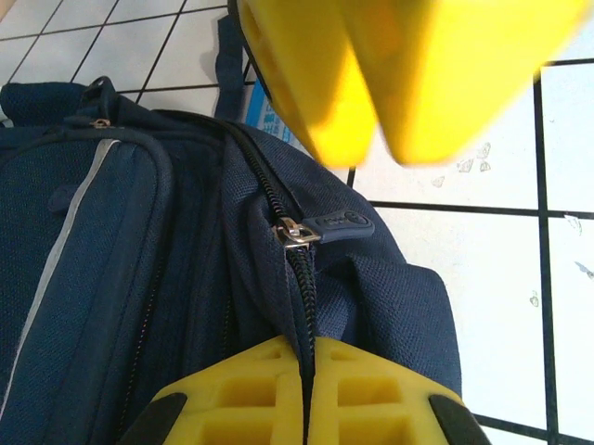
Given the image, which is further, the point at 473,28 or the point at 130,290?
the point at 130,290

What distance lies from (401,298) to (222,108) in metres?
0.23

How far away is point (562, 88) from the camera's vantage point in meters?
0.21

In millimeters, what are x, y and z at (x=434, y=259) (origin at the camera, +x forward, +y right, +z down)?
(188, 72, 18)

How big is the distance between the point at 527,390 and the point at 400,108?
0.15 meters

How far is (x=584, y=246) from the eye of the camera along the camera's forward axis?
17.0 cm

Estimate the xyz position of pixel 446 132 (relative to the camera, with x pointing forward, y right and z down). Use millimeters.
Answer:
(73, 30, -18)

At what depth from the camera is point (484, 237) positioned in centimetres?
18.5

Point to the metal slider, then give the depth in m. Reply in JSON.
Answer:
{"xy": [295, 232], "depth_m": 0.101}

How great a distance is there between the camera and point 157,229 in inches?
5.36

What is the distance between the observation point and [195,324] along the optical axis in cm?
11.4

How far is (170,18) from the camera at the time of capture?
0.36m

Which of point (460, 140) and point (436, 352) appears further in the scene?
point (436, 352)

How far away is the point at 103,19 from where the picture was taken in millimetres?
401

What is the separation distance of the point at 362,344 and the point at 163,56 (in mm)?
333

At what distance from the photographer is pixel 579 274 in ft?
0.55

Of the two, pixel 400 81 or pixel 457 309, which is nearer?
pixel 400 81
